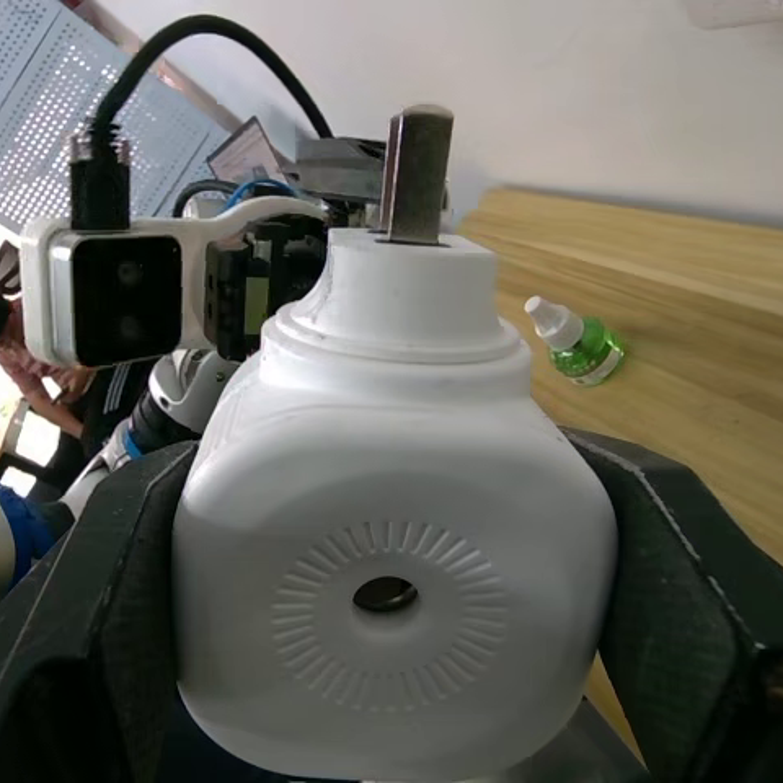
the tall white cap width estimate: 0.025 m
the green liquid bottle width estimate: 0.036 m
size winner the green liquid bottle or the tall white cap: the green liquid bottle
